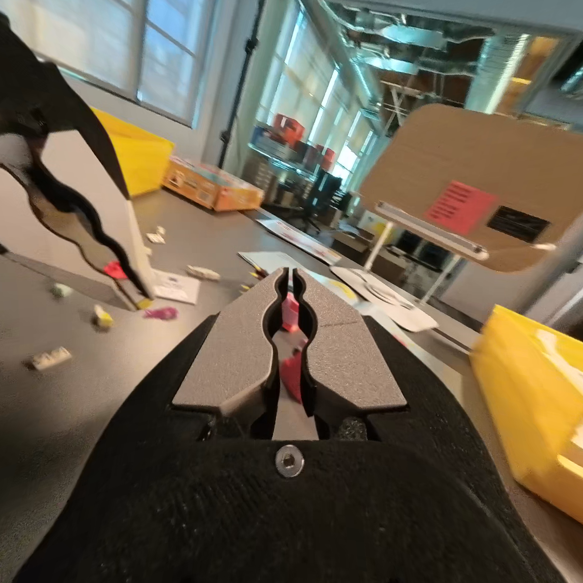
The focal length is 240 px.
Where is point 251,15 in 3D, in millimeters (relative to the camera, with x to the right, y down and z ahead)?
(-447, -3107, 2758)

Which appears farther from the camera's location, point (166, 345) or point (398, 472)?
point (166, 345)

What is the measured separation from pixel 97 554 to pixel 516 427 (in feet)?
1.17

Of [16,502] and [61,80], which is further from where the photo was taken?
[61,80]

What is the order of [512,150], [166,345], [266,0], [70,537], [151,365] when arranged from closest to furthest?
[70,537]
[151,365]
[166,345]
[512,150]
[266,0]

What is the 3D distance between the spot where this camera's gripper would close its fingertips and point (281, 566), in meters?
0.13

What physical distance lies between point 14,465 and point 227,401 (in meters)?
0.13

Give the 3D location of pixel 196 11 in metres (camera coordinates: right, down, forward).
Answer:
(-1.015, -2.988, 2.609)

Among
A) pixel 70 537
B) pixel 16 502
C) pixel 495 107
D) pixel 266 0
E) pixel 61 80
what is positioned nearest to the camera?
pixel 70 537

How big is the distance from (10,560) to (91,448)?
0.04 meters

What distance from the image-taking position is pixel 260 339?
0.09m

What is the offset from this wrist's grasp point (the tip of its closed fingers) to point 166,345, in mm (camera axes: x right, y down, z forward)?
(-104, 58, 50)

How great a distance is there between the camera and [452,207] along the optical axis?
446mm

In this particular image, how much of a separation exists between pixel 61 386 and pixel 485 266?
0.54 metres

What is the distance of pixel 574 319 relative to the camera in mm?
2119

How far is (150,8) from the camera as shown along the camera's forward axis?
231.3 centimetres

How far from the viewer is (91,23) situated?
2063 mm

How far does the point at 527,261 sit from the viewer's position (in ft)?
1.26

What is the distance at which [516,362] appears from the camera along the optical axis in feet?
1.00

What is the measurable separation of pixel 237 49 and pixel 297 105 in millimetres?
1873

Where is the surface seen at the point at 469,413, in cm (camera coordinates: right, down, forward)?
(21.4, 14.6, 29.4)

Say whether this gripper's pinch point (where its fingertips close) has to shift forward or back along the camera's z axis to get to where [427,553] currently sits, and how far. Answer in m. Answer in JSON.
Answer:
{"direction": "back", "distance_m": 0.114}

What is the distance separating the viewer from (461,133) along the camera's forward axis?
17.83 inches

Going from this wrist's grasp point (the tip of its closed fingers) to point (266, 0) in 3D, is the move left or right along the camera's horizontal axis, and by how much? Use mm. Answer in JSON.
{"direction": "left", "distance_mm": 276}

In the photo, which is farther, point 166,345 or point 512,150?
point 512,150

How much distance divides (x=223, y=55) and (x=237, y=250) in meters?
3.85

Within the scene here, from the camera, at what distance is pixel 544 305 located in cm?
313.6
